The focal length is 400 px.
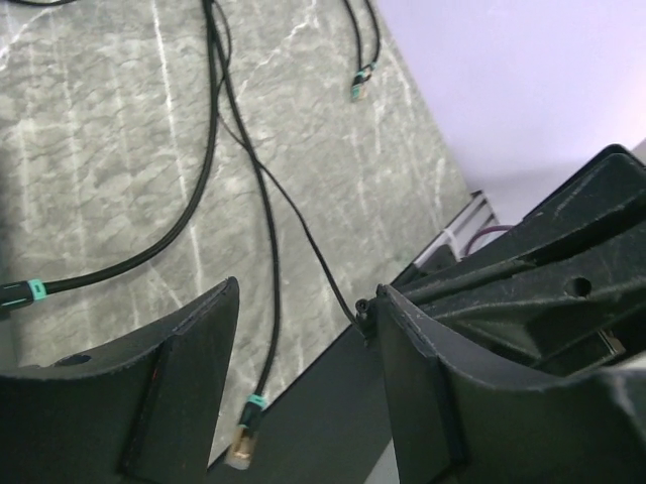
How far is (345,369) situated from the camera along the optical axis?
0.377 meters

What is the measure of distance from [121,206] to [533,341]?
0.884 ft

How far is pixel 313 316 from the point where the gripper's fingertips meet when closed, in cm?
22.8

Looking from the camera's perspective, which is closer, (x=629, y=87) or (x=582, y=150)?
(x=629, y=87)

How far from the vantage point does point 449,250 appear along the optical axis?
553mm

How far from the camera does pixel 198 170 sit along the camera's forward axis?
33.2 centimetres

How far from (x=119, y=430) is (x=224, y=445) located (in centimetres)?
25.4

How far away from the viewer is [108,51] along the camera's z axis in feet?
1.006

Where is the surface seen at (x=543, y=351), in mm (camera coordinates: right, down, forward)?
(88, 43, 156)

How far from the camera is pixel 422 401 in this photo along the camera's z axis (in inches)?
3.31

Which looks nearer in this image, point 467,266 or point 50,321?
point 467,266

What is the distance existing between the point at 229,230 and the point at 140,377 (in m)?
0.272

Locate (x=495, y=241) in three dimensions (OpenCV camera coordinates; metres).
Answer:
(0.071, -0.001, 0.160)

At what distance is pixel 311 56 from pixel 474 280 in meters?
0.408

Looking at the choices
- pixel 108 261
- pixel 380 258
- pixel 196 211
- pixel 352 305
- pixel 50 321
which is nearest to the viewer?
pixel 50 321

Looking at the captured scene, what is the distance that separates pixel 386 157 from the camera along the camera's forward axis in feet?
1.715

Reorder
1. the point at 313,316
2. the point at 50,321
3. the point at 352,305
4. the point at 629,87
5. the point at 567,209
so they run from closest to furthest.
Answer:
1. the point at 567,209
2. the point at 50,321
3. the point at 313,316
4. the point at 352,305
5. the point at 629,87

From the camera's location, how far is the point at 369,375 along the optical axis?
0.395 meters

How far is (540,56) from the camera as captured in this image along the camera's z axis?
53.9 centimetres

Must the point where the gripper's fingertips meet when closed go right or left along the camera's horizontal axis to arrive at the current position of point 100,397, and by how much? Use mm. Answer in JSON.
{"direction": "left", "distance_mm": 27}

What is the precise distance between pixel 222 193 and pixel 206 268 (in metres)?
0.070

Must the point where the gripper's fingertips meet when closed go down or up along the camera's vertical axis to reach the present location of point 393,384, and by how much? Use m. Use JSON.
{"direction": "down", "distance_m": 0.023}

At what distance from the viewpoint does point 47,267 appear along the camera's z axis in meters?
0.244

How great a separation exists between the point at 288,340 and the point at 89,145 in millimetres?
217

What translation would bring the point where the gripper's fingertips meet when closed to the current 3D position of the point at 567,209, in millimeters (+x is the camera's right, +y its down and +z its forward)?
(102, -31, 3)

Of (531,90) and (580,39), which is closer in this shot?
(580,39)

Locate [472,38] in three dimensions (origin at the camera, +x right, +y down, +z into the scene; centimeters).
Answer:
(22.3, -30.4, 57.7)
